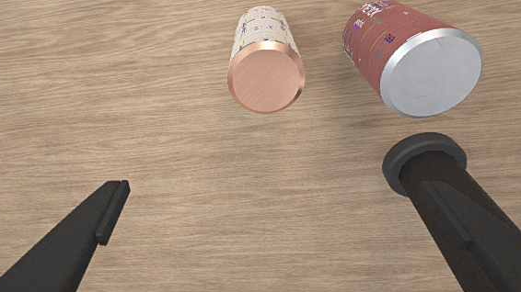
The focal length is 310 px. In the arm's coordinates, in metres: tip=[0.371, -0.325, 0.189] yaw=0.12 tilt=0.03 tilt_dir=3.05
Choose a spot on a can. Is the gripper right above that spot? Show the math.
Can: at (264, 62)
Where the gripper would land: (263, 74)
Error right in the image ≈ 0.001 m
Error up in the image ≈ 0.008 m
Image right, in the arm's axes = (cos(yaw), sin(yaw)) = (cos(0.12), sin(0.12)) = (0.993, 0.120)
Image up, in the arm's axes = (-sin(yaw), cos(yaw)) = (-0.120, 0.993)
Move = error right × image right + error up × image up = 0.001 × (0.993, 0.120) + 0.008 × (-0.120, 0.993) = (0.000, 0.008) m
New position = tip + move = (0.371, -0.325) + (0.000, 0.008) = (0.371, -0.317) m
Length of the move = √(0.000² + 0.008²) = 0.008 m
Lined up (within 0.02 m)? 0.008 < 0.02, so yes
